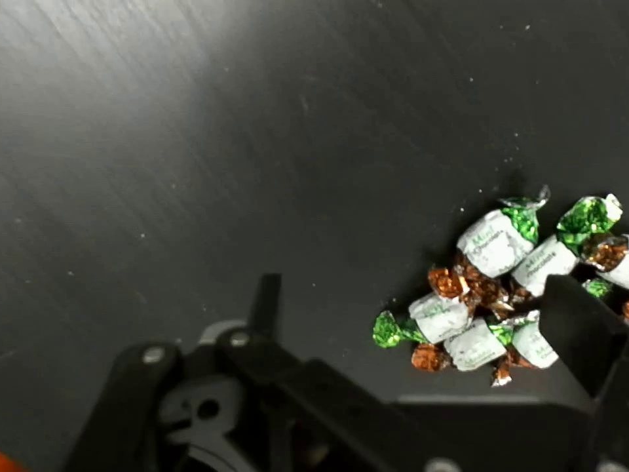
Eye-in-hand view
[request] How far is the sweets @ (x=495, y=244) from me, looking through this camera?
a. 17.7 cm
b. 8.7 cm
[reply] a
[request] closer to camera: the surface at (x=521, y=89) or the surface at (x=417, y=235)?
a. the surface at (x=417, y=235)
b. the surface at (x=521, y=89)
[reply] b
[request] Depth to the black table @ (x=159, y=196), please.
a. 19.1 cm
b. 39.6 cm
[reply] a
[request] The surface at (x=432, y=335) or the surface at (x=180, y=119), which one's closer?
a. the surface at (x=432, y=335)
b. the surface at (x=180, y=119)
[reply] b
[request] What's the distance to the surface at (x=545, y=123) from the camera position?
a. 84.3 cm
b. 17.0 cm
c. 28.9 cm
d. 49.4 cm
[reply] b
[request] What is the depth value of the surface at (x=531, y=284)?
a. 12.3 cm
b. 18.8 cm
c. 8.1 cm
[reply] b
